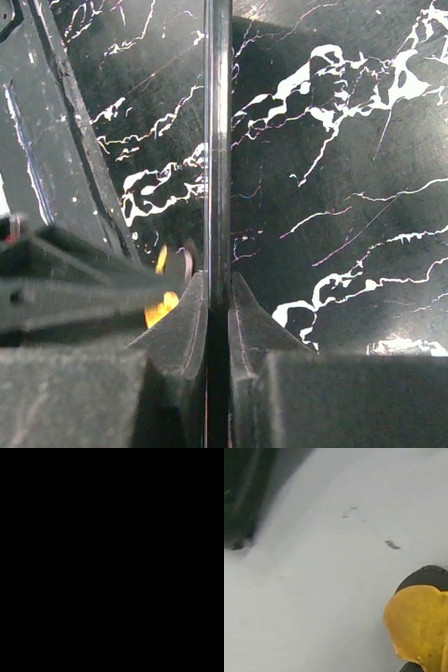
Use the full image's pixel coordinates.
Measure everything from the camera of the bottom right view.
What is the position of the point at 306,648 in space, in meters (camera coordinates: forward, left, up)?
(0.155, 0.008, -0.027)

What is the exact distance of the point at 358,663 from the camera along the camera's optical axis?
157 mm

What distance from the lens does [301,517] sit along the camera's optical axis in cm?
13.1

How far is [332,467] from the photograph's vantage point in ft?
0.407

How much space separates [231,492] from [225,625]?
4.7 cm

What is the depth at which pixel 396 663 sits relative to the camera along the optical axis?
0.512 feet

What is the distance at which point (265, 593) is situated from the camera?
0.144 m

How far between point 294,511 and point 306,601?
2.8 cm

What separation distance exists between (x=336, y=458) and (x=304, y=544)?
0.025m

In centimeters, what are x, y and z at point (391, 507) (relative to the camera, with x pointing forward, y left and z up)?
(12.8, -1.4, 1.3)

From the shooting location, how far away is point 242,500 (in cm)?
12.1

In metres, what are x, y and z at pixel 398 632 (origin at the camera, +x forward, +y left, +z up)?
(0.126, -0.016, -0.018)

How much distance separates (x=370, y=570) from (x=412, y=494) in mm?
25

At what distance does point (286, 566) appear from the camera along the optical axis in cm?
13.9

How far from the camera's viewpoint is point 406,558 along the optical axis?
0.135 metres

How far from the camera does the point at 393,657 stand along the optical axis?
0.155 meters
